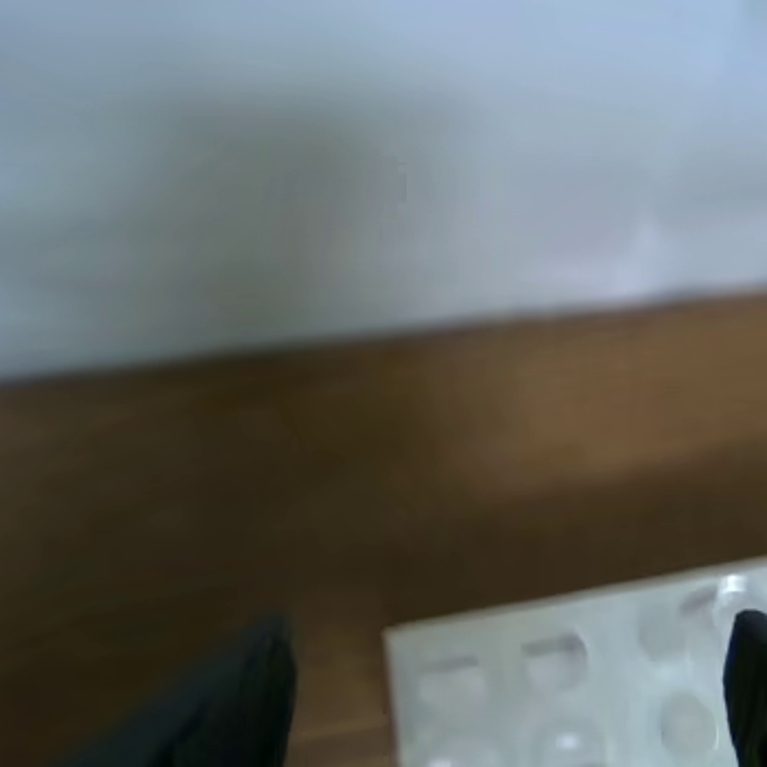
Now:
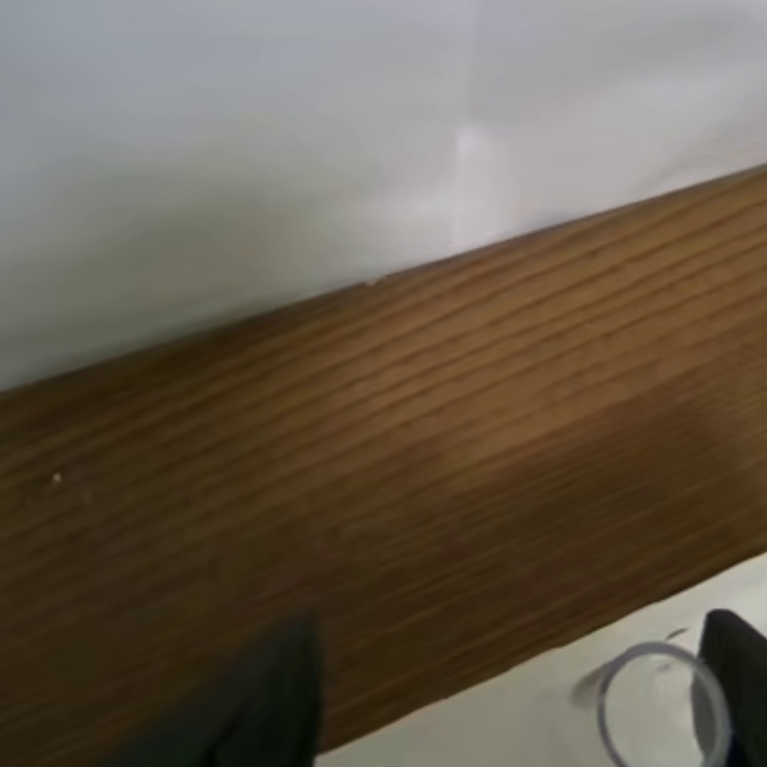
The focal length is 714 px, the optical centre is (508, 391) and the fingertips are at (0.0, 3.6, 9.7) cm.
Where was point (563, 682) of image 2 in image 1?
[663, 603]
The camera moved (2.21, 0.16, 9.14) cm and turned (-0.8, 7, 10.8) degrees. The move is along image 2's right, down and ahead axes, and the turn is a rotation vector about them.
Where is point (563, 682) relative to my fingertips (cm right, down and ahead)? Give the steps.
Same point in image 1: (663, 603)
Lens distortion: small
Corrected for the turn = (663, 603) rotated by (0.8, -7, -10.8) degrees = (609, 564)
Parallax in y = 564 − 682 = -118 px
Pixels from centre = 564 − 391 = 173 px
Depth = (focal length × move down − pixels from centre × move ahead) / parallax = (714 × 0.16 − 173 × 9.14) / (-118) = (114.24 − 1581.22) / (-118) = -1466.98 / (-118) = 12.4 cm
Right of the camera = (x − centre x) × depth / focal length = (563 − 508) × 12.4 / 714 = 1.0 cm
Down from the camera = (y − centre y) × depth / focal length = (682 − 391) × 12.4 / 714 = 5.1 cm
Offset = (right, down, depth) − fingertips = (1.0, 5.1, 12.4) − (0.0, 3.6, 9.7) = (1.0, 1.5, 2.7) cm
Between the fingers? no
